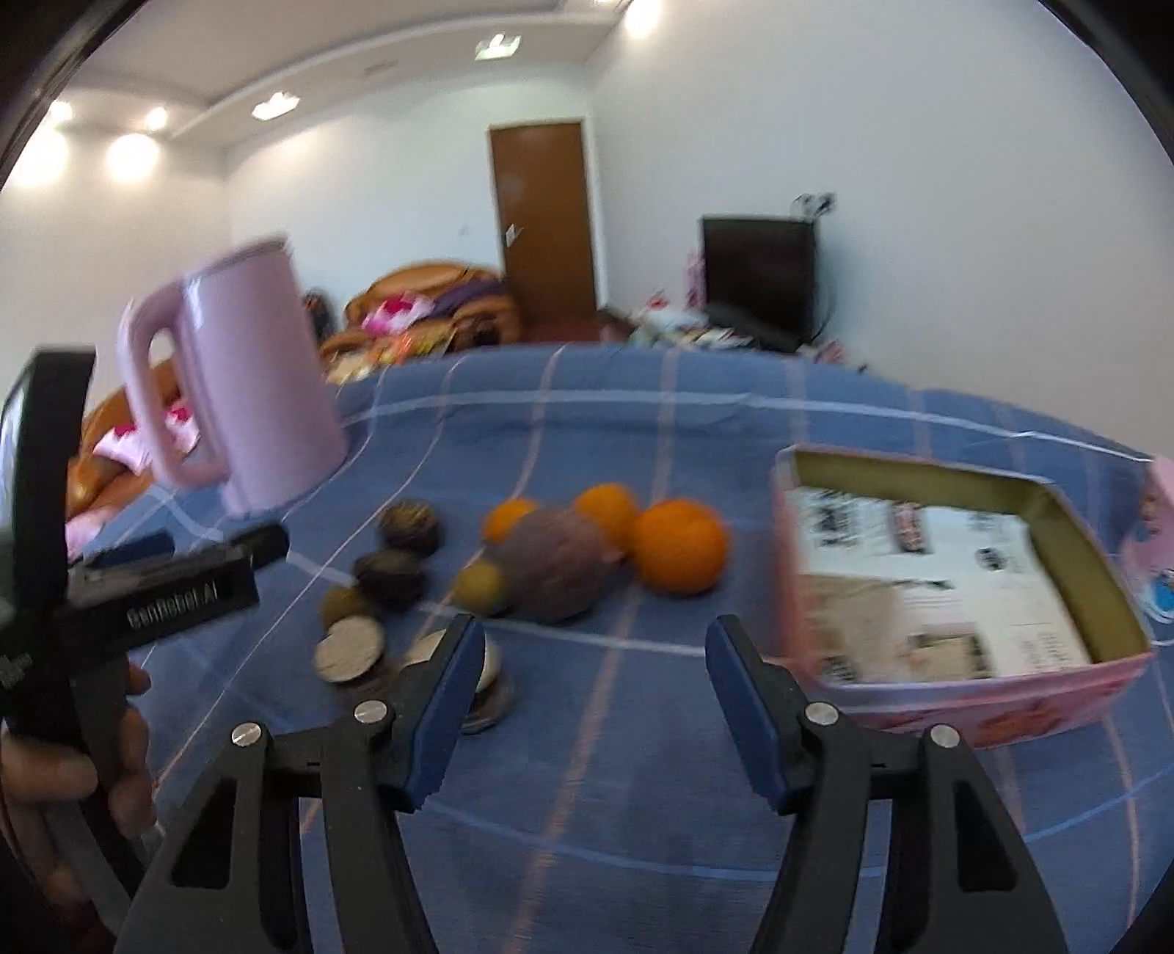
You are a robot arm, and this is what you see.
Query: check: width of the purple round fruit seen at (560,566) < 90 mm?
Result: yep
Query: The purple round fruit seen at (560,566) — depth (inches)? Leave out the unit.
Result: 7.0
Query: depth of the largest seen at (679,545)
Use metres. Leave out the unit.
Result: 0.192
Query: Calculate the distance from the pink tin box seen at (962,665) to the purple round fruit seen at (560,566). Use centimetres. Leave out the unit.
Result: 19.0
